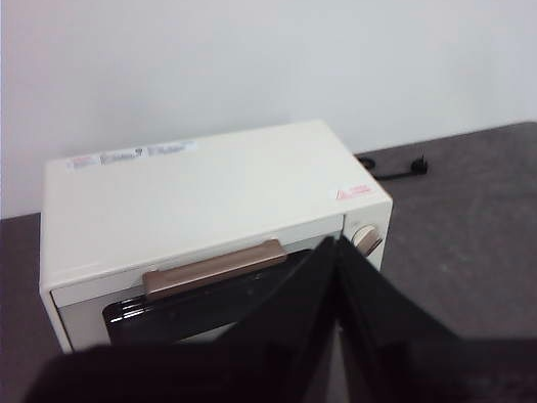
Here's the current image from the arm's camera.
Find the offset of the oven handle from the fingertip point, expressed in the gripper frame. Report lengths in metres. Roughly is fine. Move the gripper 0.14 m left, 0.19 m down and 0.26 m forward.
